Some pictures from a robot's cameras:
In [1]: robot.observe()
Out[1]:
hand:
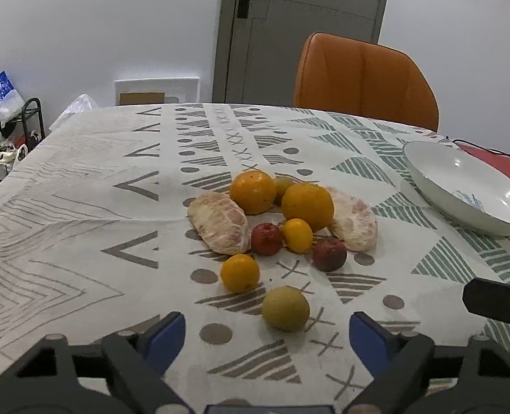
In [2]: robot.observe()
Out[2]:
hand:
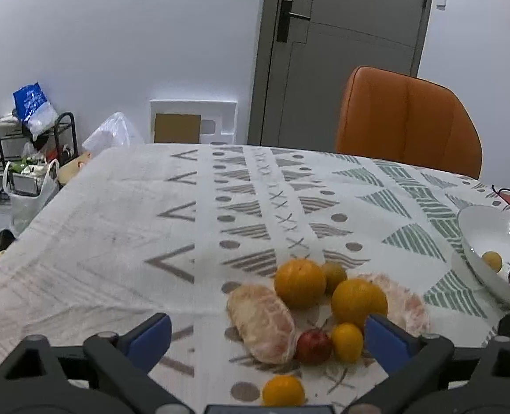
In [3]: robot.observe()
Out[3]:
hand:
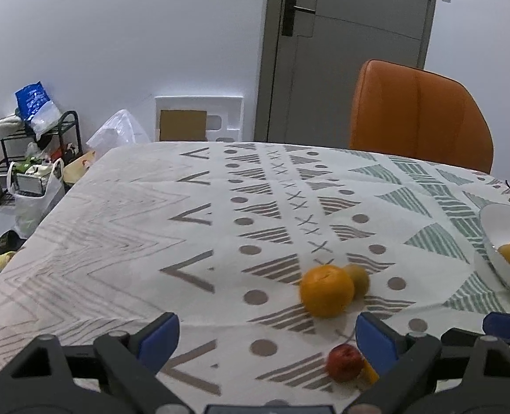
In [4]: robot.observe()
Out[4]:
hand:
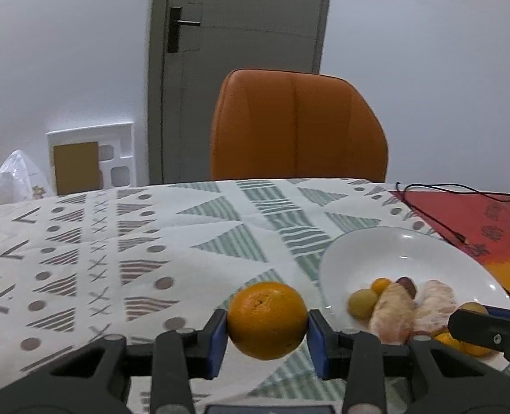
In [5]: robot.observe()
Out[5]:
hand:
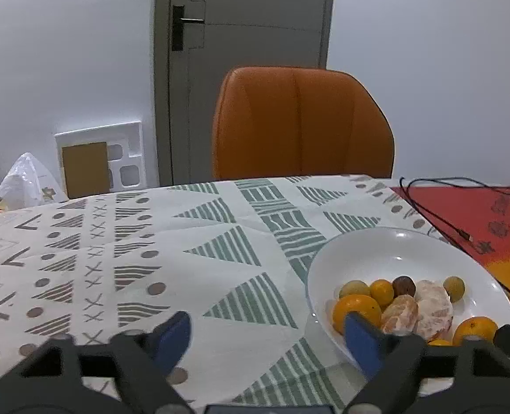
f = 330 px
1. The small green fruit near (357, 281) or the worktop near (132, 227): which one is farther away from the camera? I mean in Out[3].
The worktop
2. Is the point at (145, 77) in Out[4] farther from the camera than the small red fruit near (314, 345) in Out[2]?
Yes
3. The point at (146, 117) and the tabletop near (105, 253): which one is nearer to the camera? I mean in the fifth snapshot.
The tabletop near (105, 253)
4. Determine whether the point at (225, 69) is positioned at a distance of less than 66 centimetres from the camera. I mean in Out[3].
No
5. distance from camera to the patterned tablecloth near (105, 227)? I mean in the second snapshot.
30.9 centimetres
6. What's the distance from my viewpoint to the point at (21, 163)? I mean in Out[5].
127.7 centimetres
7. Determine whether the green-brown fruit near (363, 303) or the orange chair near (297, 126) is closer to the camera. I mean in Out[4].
The green-brown fruit
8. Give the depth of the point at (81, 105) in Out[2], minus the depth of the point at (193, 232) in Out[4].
123.0 centimetres
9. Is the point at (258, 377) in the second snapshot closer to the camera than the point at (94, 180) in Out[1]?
Yes
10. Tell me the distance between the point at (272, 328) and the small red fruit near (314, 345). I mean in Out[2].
3.0 centimetres
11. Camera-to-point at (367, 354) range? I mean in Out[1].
11.5 centimetres
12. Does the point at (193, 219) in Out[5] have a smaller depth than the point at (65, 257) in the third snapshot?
No
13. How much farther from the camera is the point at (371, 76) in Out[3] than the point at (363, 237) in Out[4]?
37.6 centimetres
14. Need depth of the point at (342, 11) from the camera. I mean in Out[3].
141.6 centimetres
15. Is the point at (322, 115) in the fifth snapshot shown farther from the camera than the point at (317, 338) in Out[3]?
Yes
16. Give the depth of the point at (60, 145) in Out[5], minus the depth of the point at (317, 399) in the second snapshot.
125.4 centimetres
